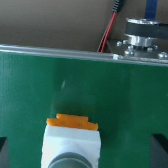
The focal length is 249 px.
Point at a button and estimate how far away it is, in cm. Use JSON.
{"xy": [71, 149], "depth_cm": 17.4}
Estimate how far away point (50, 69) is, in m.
0.18
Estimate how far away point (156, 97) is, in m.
0.18
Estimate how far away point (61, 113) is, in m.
0.19
